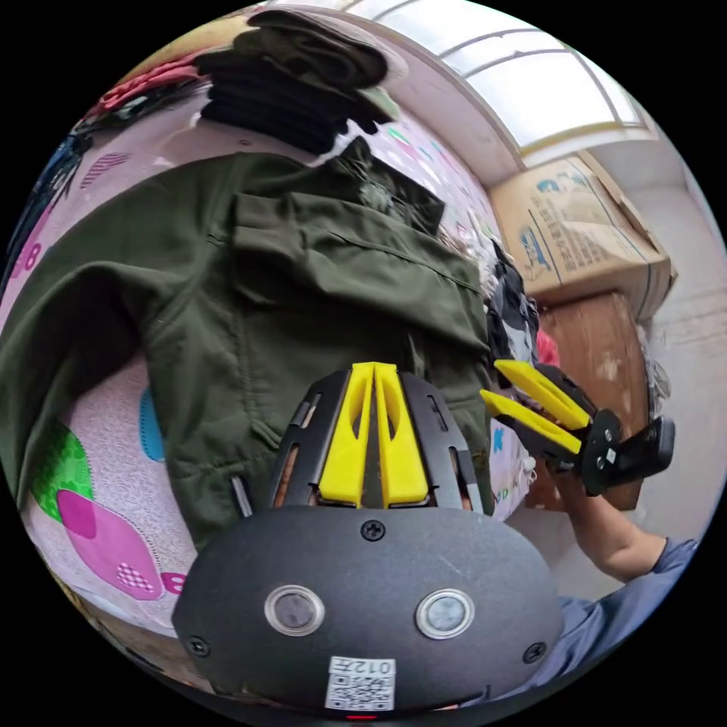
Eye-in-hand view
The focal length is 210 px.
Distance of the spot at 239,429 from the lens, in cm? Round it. 18 cm
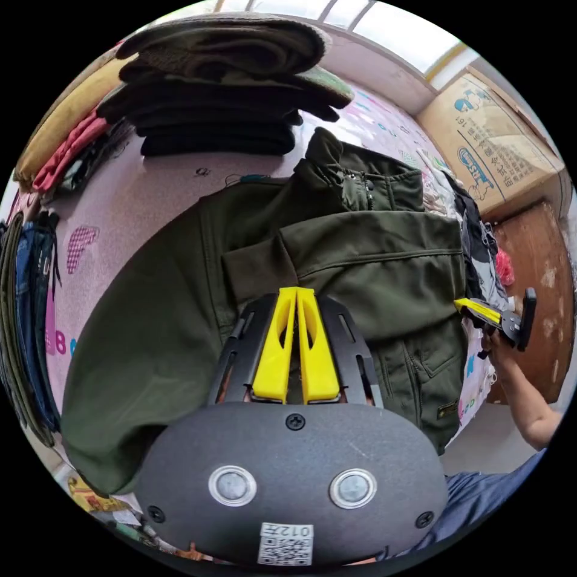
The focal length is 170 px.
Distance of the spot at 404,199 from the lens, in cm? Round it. 27 cm
